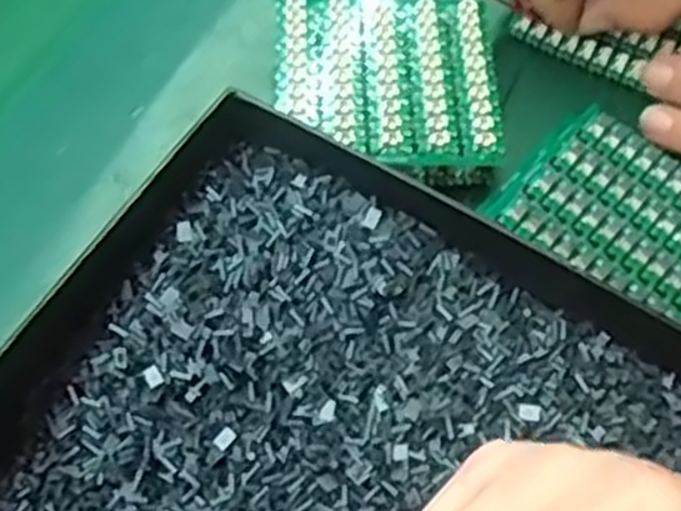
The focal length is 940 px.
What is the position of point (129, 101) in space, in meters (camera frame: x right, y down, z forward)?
(-0.087, -0.063, 0.390)

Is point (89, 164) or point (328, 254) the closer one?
point (328, 254)

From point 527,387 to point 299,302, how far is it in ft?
0.23

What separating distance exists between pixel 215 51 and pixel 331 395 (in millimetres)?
187

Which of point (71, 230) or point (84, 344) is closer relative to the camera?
point (84, 344)

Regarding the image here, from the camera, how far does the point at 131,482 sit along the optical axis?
273 mm

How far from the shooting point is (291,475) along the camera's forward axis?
10.94 inches

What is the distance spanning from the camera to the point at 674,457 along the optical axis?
0.27 metres

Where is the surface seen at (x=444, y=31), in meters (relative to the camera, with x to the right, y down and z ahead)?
(0.043, -0.092, 0.385)

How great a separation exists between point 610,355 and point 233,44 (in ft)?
0.72

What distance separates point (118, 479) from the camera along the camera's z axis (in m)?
0.27

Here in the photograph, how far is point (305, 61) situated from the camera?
375 millimetres

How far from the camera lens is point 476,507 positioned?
17.4 cm

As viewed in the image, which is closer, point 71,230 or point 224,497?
point 224,497

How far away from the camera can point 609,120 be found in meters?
0.37

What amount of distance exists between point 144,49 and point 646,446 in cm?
26.1

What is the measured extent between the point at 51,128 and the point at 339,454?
0.20 m

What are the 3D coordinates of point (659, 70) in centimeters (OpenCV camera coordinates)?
(13.1, -7.6, 38.3)

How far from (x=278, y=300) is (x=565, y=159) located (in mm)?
144

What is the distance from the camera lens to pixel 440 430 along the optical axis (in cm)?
27.3

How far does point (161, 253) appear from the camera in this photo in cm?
28.5
